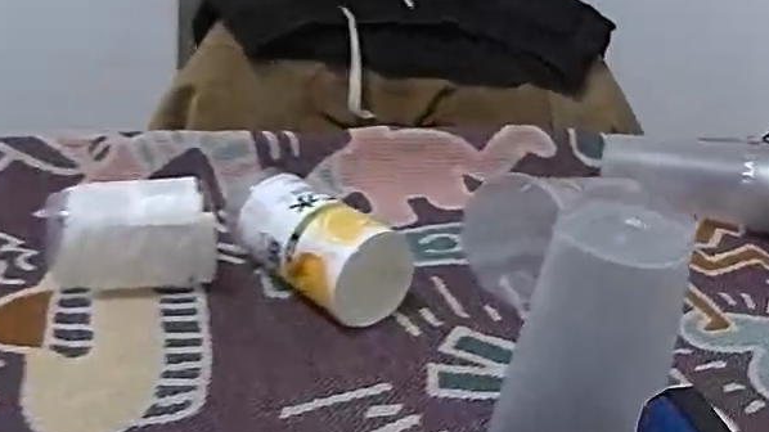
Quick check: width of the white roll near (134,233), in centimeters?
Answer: 6.7
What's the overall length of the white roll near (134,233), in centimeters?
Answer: 10.3
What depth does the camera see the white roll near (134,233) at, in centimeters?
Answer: 47.2
